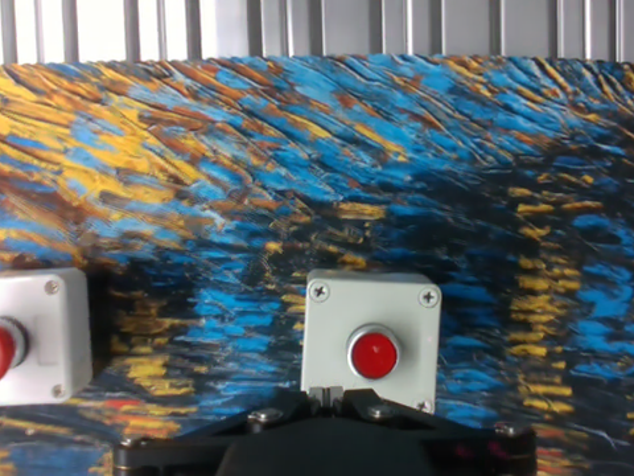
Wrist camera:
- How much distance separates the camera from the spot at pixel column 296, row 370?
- 16.1 inches.
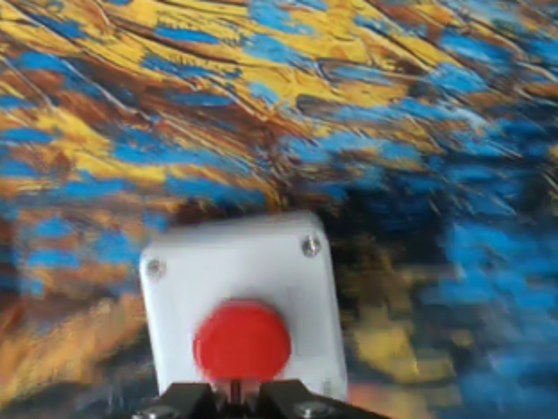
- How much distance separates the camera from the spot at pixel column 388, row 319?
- 14.7 inches.
